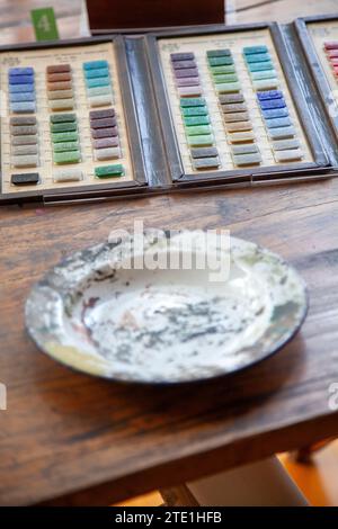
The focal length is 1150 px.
* **the shallow dish at (166, 308) real-world length:** 24.5 centimeters
* **the green label at (44, 24) camera depth:** 132.6 centimeters
* **the shallow dish at (166, 308) observed depth:** 102.8 centimeters
